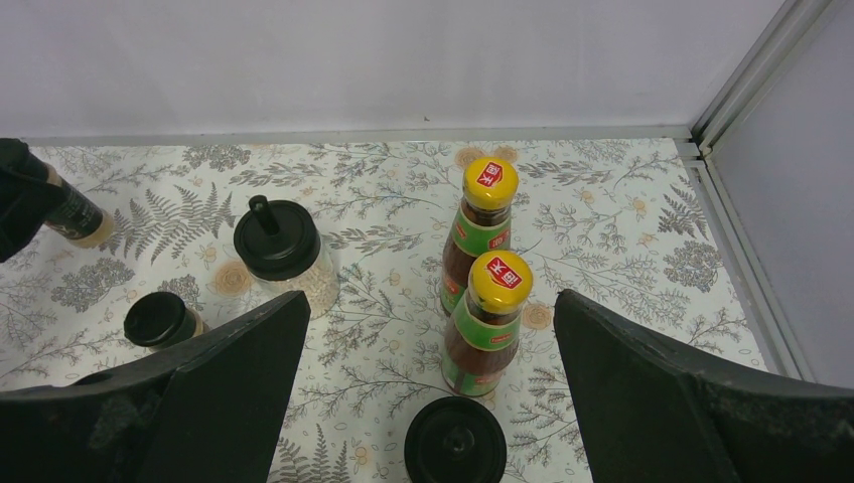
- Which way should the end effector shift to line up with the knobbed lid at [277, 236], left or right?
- left
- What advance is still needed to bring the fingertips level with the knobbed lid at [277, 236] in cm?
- 13.4 cm
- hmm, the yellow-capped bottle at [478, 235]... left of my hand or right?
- right
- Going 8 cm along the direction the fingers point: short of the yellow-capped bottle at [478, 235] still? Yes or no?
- yes
